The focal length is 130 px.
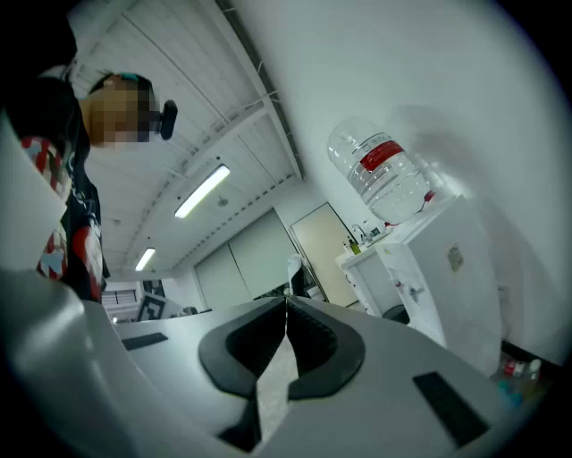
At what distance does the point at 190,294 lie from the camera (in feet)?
11.084

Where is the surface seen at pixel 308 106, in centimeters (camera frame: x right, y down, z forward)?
(18.8, -100.8, 88.7)

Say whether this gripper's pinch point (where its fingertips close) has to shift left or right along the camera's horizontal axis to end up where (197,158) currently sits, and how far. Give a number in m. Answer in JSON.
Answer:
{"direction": "left", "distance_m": 1.181}

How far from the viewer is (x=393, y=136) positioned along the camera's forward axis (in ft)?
1.364

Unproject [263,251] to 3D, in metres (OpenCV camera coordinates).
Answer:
(-0.533, 0.560, 3.098)

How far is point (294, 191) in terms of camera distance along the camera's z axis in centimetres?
303.9

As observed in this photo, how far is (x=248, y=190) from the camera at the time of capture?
9.493ft

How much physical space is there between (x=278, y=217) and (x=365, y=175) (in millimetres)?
2819

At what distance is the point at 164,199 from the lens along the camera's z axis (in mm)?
1677

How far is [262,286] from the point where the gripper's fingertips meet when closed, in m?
3.127

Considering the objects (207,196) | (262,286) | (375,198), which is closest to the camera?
(375,198)

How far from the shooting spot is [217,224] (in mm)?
3328

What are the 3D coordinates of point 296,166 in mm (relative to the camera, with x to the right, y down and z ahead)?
(210, -1258, 2643)

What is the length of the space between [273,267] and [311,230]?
3.888 ft

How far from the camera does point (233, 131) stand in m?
1.457

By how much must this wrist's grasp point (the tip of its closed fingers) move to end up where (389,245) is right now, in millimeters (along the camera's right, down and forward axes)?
(333, 3, 259)

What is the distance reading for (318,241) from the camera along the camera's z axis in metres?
2.385

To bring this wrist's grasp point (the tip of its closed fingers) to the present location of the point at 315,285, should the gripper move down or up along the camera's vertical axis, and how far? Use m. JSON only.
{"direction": "down", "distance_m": 1.159}

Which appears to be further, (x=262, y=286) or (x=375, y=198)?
(x=262, y=286)

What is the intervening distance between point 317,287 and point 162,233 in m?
3.588

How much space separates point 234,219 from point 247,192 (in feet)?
2.952

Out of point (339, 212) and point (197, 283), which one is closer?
point (339, 212)

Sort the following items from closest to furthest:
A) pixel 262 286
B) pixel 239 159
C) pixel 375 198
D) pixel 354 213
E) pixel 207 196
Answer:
pixel 375 198
pixel 354 213
pixel 239 159
pixel 207 196
pixel 262 286

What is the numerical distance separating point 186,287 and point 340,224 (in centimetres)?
470.9

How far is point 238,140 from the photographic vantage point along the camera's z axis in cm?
176.7

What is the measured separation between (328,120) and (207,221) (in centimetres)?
314.3

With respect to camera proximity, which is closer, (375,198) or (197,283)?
(375,198)
